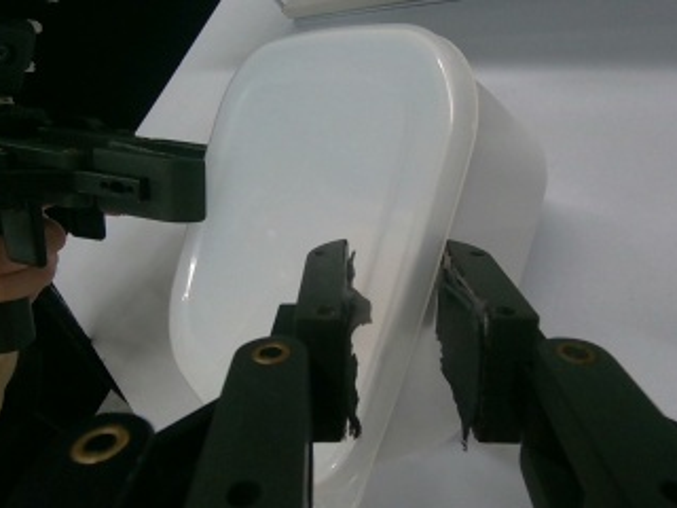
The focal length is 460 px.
nearer the camera? the surface at (534,386) or the surface at (265,168)
the surface at (534,386)
From where this photo was taken, how far away is the surface at (284,30)?
~36.6 cm
quick check: the surface at (87,250) or the surface at (267,79) closer to cam?
the surface at (267,79)
Is the gap between the camera and the surface at (593,187) smaller than 9 cm?
no
What is the distance between the camera and the surface at (121,316)?
~33.4 cm
